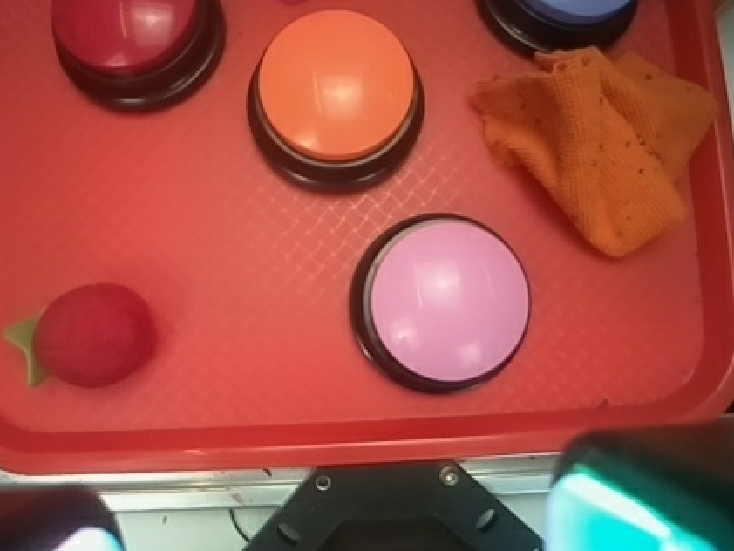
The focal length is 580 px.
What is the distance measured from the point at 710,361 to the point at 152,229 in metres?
0.275

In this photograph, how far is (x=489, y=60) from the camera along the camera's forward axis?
0.288 m

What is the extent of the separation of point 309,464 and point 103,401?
102 mm

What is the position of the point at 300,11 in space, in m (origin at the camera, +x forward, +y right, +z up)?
(0.287, -0.032, 0.130)

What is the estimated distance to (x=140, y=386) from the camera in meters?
0.264

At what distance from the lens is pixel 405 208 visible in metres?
0.278

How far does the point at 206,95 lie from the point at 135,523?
0.210 metres

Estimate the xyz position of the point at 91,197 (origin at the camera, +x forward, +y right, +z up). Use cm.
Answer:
(27.3, -13.3, 3.8)

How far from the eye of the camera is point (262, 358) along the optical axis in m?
0.267

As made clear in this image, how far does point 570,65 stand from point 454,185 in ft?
0.237

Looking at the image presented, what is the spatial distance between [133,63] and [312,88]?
83mm

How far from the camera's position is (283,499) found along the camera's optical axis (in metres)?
0.260

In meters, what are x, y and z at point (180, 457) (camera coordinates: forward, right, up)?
(0.253, -0.085, -0.082)

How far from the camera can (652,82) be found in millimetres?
272

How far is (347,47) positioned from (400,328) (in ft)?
0.398

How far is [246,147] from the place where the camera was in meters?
0.279

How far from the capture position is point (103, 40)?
0.823 feet

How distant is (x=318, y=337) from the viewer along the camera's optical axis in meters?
0.270
